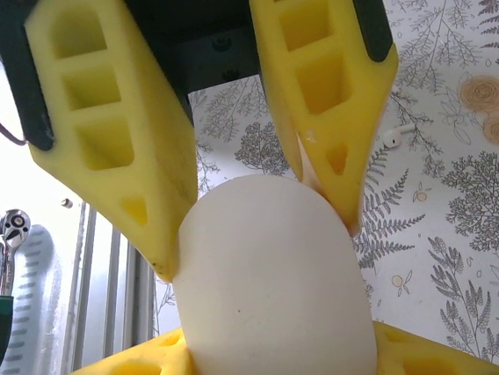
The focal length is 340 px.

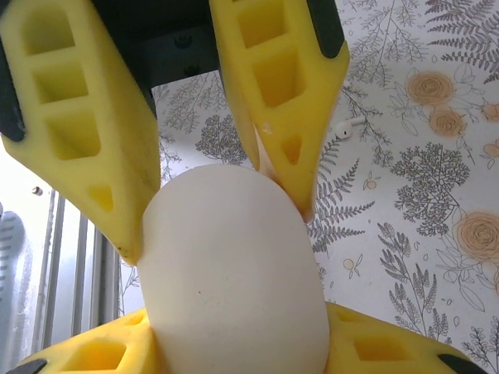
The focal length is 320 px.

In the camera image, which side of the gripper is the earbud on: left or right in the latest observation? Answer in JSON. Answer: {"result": "right"}
